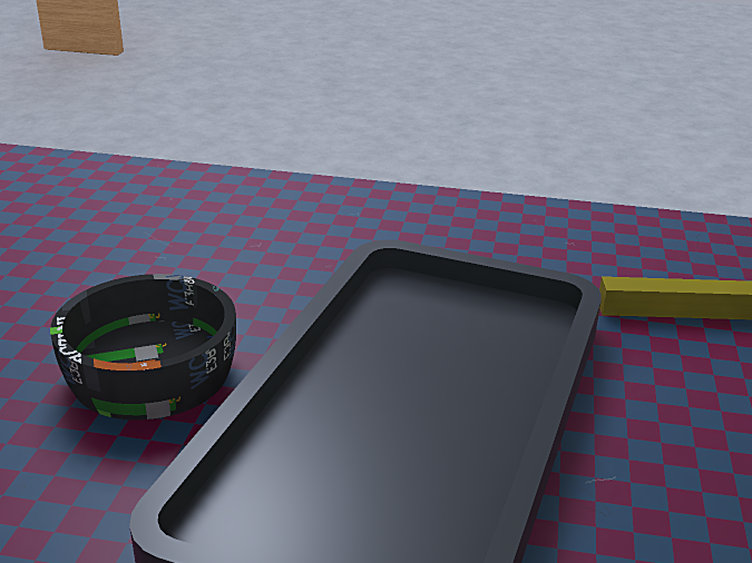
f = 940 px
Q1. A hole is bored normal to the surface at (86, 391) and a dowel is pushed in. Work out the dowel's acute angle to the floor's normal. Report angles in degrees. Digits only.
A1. 80

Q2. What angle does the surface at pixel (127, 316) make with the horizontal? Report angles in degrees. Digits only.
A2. 79

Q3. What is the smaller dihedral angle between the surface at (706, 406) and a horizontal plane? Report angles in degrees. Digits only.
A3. 0

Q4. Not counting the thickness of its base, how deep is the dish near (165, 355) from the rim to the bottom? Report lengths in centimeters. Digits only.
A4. 1.4

